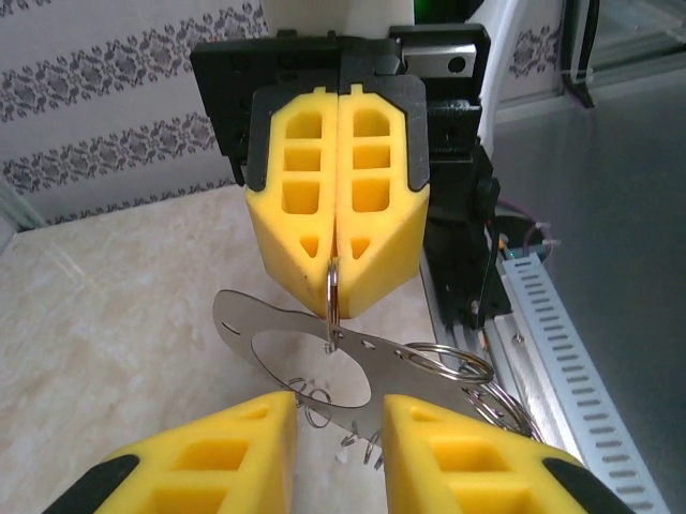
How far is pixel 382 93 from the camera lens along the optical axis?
12.4 centimetres

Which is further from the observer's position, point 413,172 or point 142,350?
point 142,350

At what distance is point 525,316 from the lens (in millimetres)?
416

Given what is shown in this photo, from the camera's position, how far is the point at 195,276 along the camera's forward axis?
57.7 cm

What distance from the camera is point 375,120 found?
123 mm

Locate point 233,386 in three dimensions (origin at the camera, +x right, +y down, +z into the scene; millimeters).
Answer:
(-108, 132, 443)

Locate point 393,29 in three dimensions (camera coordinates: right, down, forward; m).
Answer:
(0.020, -0.081, 0.146)

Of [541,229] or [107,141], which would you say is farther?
[107,141]

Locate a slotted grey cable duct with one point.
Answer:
(547, 321)

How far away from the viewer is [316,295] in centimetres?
10.8

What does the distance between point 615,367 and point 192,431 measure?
1.311 feet

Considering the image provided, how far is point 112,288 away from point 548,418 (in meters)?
0.566

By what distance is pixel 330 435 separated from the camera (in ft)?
1.259

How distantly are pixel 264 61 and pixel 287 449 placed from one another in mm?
117

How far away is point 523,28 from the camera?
0.610m

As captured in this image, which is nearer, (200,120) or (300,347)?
(300,347)

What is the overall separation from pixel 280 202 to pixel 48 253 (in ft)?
2.484

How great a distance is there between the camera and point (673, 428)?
32.2 cm
